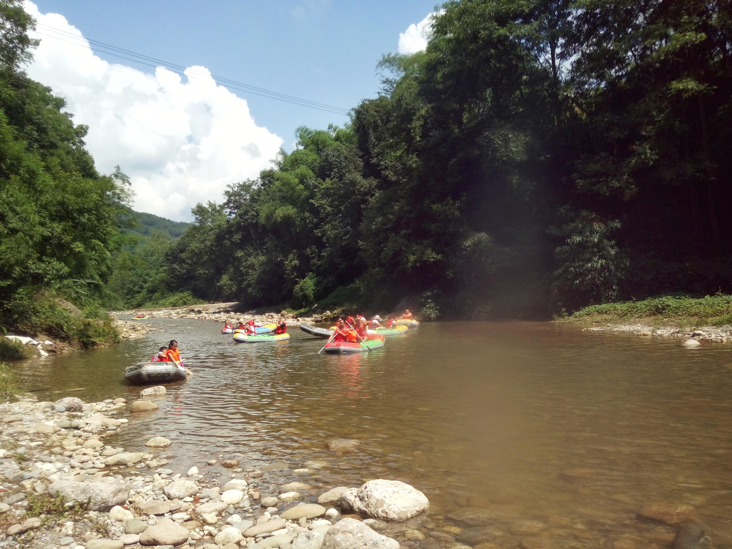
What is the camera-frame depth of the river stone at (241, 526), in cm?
445.7
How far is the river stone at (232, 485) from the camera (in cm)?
536.3
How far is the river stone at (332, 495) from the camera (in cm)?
503.5
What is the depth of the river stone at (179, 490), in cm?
508.6
